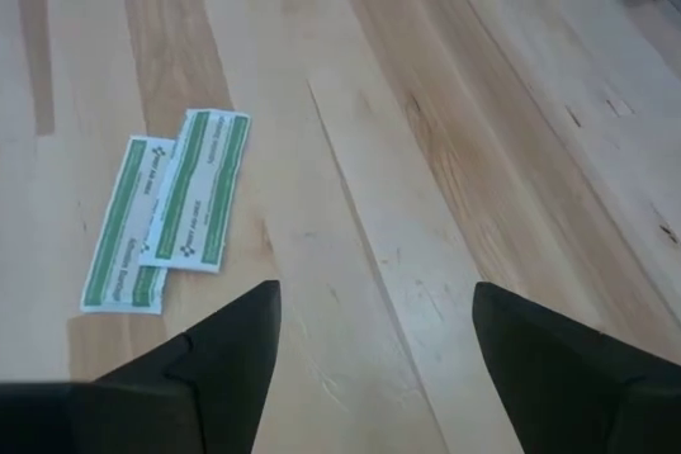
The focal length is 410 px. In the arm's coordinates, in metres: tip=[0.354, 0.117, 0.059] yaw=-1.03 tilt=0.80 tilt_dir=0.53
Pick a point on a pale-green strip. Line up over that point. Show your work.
Pale-green strip: at (126, 189)
Going straight down, the gripper lands at: (363, 343)
Error right in the picture ≈ -0.113 m
Error up in the picture ≈ 0.072 m
Picture right, in the arm's axes = (cos(yaw), sin(yaw)) = (cos(-1.03), sin(-1.03)) = (0.515, -0.857)
Picture up, in the arm's axes = (-sin(yaw), cos(yaw)) = (0.857, 0.515)
Move = error right * picture right + error up * picture up = -0.113 * (0.515, -0.857) + 0.072 * (0.857, 0.515) = (0.004, 0.134) m
New position = tip + move = (0.354, 0.117) + (0.004, 0.134) = (0.358, 0.251) m
Length of the move = sqrt(0.004^2 + 0.134^2) = 0.134 m
Lined up already (within 0.02 m)? 0.134 >= 0.02, so no
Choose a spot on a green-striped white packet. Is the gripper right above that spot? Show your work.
Green-striped white packet: at (184, 244)
Going straight down, the gripper lands at: (363, 343)
Error right in the picture ≈ -0.081 m
Error up in the picture ≈ 0.043 m
Picture right, in the arm's axes = (cos(yaw), sin(yaw)) = (cos(-1.03), sin(-1.03)) = (0.515, -0.857)
Picture up, in the arm's axes = (-sin(yaw), cos(yaw)) = (0.857, 0.515)
Move = error right * picture right + error up * picture up = -0.081 * (0.515, -0.857) + 0.043 * (0.857, 0.515) = (-0.005, 0.092) m
New position = tip + move = (0.354, 0.117) + (-0.005, 0.092) = (0.349, 0.209) m
Length of the move = sqrt((-0.005)^2 + 0.092^2) = 0.092 m
Lined up (within 0.02 m)? 0.092 >= 0.02, so no
